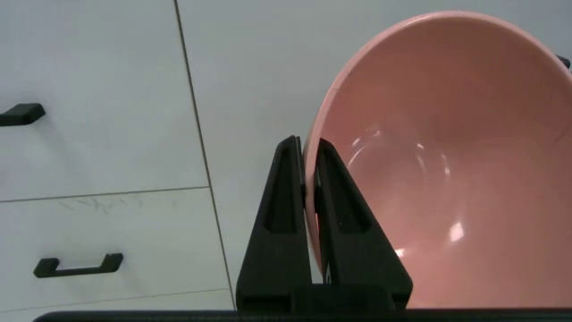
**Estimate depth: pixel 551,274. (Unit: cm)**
Estimated at 14.8 cm.

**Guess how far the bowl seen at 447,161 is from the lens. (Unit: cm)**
Looks like 17.7 cm.

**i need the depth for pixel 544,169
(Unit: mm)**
Somewhere near 157 mm.

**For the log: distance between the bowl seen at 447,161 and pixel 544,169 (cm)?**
4.6 cm or so.

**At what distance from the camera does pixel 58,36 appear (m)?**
I'd estimate 0.222 m.

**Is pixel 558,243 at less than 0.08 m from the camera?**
no

